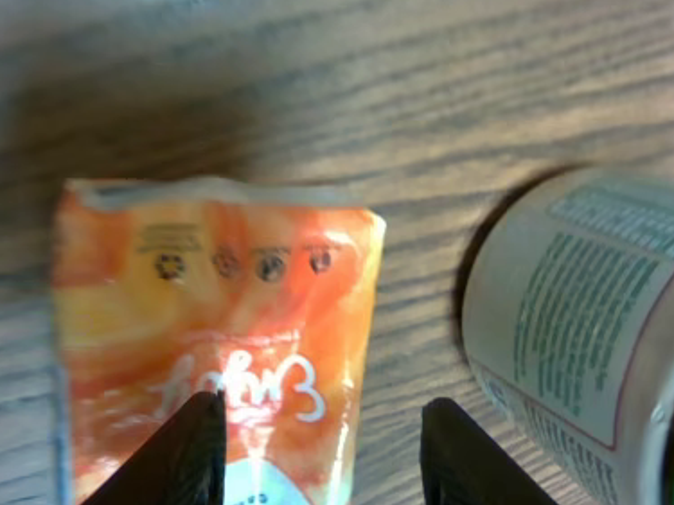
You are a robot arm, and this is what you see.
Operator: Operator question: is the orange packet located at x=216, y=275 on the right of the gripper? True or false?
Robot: False
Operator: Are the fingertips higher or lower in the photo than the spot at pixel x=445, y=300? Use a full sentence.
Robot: In the photo, the fingertips appear lower than the spot at pixel x=445, y=300.
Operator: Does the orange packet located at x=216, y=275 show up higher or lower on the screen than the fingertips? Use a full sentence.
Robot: In the picture, the orange packet located at x=216, y=275 appears higher than the fingertips.
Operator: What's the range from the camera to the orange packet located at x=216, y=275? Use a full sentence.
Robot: The range from the camera to the orange packet located at x=216, y=275 is 0.087 m.
